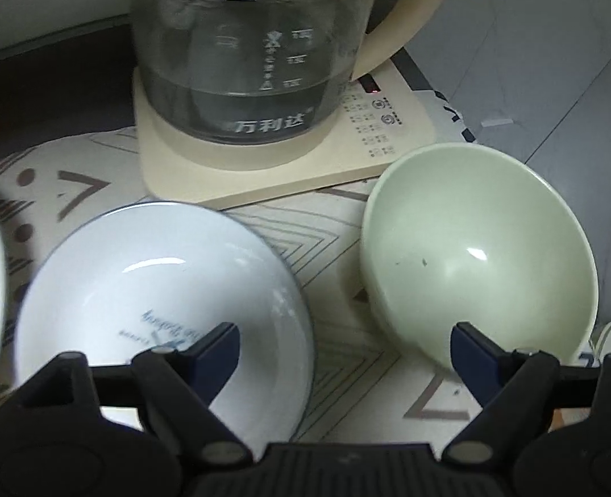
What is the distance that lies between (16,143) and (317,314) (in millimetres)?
277

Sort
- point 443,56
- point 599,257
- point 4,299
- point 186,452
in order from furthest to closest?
1. point 599,257
2. point 443,56
3. point 4,299
4. point 186,452

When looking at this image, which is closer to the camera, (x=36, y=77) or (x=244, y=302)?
(x=244, y=302)

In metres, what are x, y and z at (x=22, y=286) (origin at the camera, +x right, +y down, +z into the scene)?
(-0.195, 0.028, 0.243)

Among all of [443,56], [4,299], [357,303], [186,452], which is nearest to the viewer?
[186,452]

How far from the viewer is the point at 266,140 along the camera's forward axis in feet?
0.820

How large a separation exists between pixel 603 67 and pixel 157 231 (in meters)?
0.866

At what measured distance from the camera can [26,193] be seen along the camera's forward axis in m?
0.269

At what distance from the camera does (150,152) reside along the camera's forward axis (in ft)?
0.899

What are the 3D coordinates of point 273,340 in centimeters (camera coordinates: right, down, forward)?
(-1.9, 5.3, 24.3)

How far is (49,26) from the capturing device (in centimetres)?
28.5

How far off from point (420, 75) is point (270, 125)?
0.232m

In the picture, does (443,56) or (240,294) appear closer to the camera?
(240,294)

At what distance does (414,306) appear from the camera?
0.903 ft

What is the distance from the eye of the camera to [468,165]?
253mm

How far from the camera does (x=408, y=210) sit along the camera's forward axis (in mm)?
266

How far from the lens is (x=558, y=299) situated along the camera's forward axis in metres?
0.234

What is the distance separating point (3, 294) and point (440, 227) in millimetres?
288

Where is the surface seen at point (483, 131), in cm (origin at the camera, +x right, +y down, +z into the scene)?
(33.5, -22.2, 73.2)

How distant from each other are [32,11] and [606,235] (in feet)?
3.450

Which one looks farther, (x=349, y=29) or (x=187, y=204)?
(x=187, y=204)

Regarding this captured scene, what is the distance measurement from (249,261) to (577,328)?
0.200 meters

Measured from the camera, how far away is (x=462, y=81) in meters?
0.571
